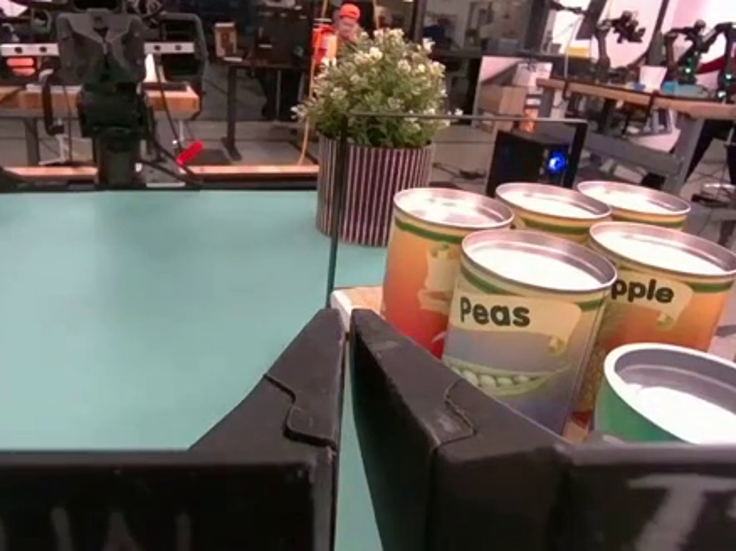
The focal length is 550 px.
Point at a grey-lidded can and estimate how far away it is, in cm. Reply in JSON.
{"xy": [533, 276], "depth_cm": 25.1}
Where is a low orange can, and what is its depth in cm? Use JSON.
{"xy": [439, 214], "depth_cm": 32.1}
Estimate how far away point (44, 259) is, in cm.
51.7
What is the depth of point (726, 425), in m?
0.201
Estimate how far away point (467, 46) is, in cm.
421.4
